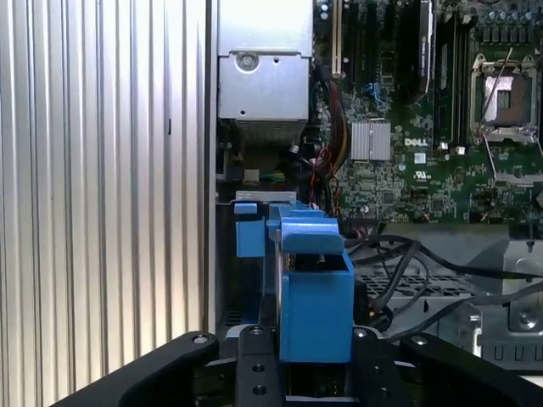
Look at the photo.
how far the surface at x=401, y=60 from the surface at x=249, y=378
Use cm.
37.6 cm

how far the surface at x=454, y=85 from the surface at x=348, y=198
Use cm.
17.0 cm

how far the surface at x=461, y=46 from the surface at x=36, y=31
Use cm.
47.8 cm

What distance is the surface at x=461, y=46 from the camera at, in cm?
37.3 cm

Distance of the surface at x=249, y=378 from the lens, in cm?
8.6 cm

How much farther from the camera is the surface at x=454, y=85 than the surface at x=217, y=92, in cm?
13.5 cm

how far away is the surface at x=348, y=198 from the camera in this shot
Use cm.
38.7 cm

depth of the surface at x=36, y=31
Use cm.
37.4 cm

